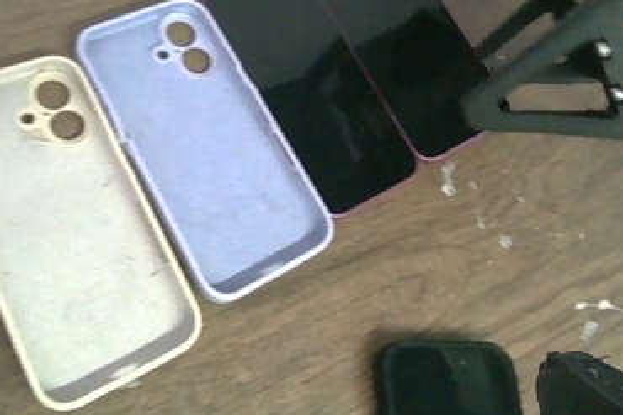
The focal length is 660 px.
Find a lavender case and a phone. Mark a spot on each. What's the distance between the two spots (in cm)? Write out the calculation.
Lavender case: pixel (236, 198), depth: about 32.6 cm
Phone: pixel (356, 156), depth: about 35.4 cm
Offset across the image: about 6.8 cm
Depth offset = 35.4 - 32.6 = 2.8 cm
Distance = sqrt(offset across the image^2 + depth offset^2) = sqrt(6.8^2 + 2.8^2) = 7.4 cm
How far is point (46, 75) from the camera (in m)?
0.32
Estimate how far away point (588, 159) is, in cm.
41.6
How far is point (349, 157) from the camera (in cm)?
35.2
